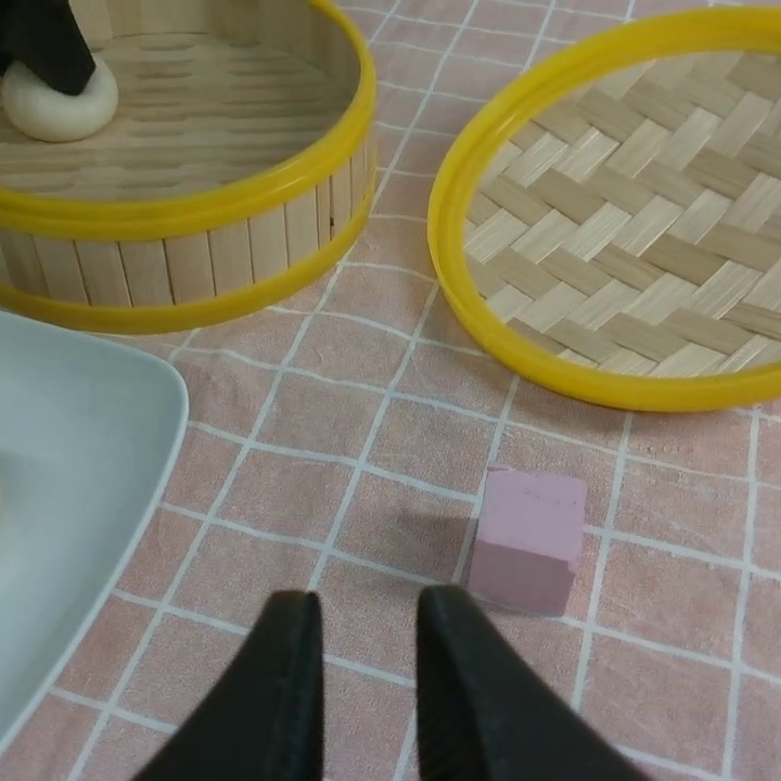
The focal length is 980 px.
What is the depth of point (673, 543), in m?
0.361
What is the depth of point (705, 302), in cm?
41.8
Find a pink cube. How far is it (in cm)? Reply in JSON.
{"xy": [525, 560], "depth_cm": 32.5}
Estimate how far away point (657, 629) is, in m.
0.339
